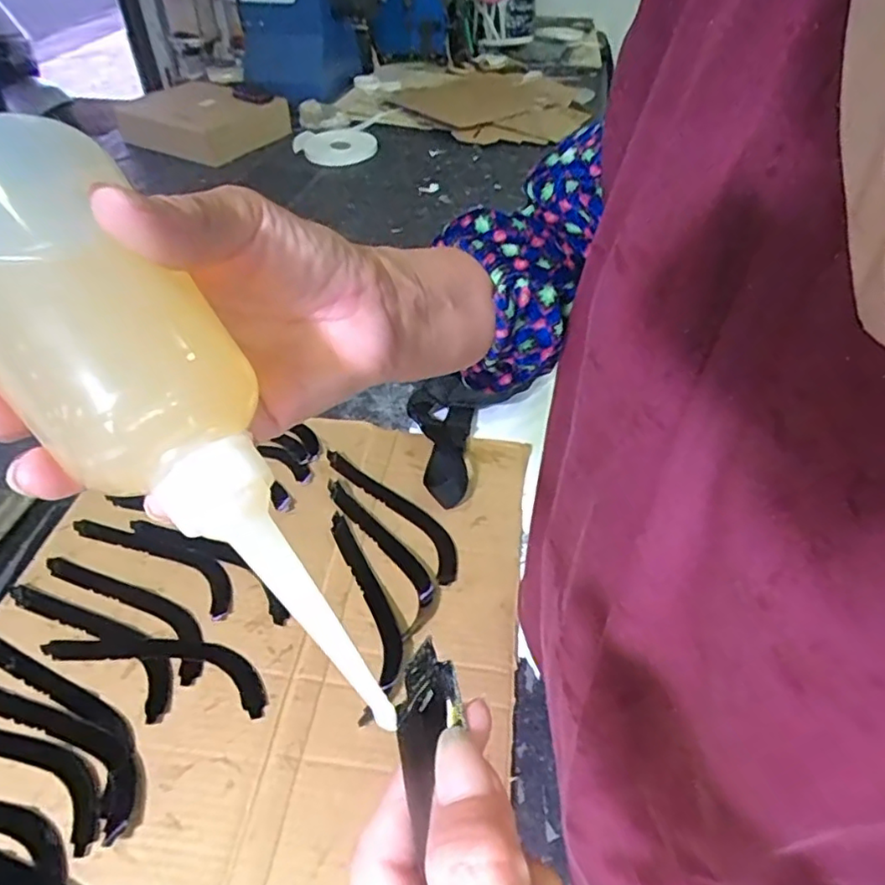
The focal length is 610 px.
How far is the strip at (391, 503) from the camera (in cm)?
64.3
